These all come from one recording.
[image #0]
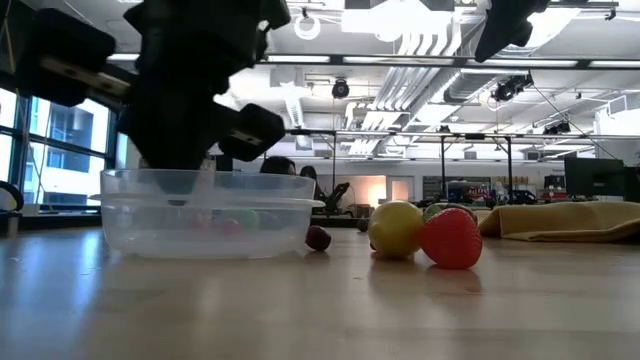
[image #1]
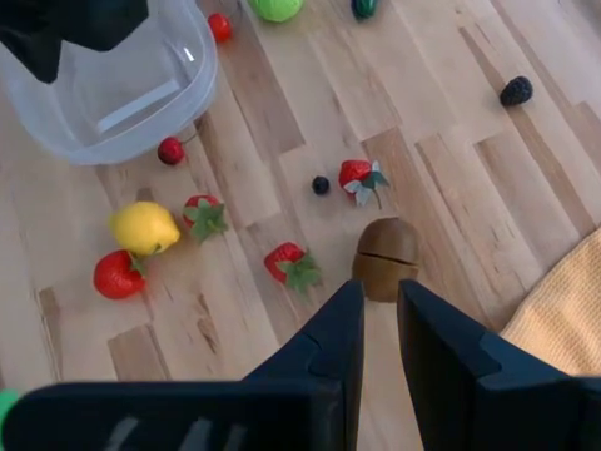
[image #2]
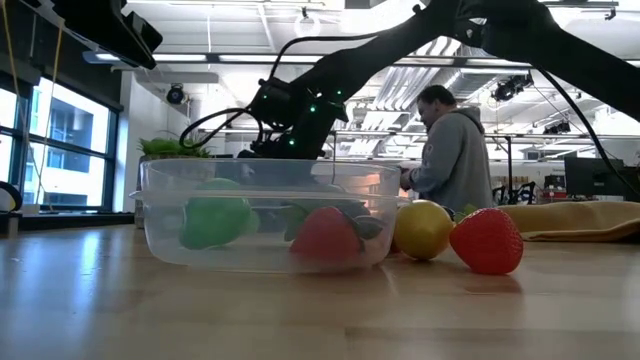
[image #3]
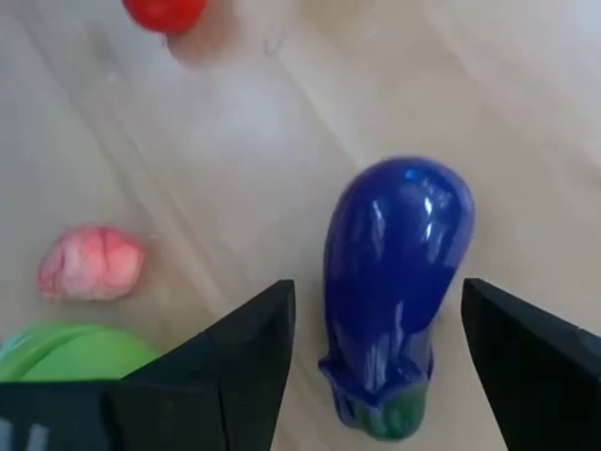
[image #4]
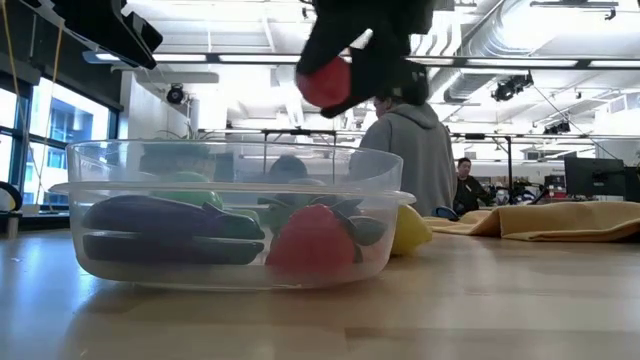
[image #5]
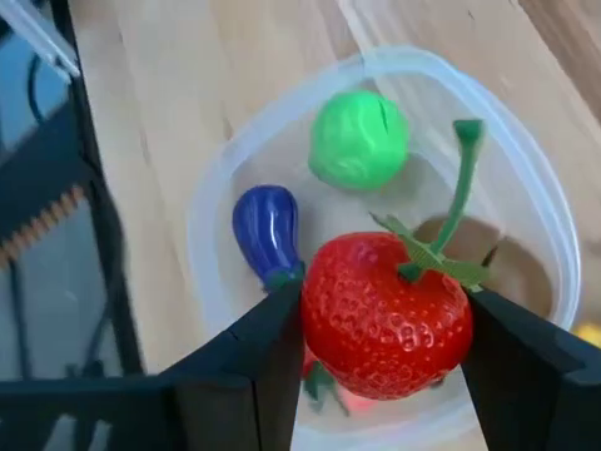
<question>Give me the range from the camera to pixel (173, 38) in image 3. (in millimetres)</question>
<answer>142 mm</answer>
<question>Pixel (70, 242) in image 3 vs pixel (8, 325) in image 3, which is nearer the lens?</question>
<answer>pixel (70, 242) in image 3</answer>
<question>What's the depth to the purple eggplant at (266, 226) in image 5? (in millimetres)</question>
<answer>217 mm</answer>
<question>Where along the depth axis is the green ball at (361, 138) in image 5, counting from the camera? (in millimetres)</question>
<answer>189 mm</answer>
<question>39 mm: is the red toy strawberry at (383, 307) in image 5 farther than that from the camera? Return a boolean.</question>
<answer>true</answer>
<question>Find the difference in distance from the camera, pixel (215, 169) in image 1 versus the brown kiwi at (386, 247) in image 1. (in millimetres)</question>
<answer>84 mm</answer>
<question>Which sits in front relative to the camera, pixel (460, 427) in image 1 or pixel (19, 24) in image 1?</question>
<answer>pixel (460, 427) in image 1</answer>
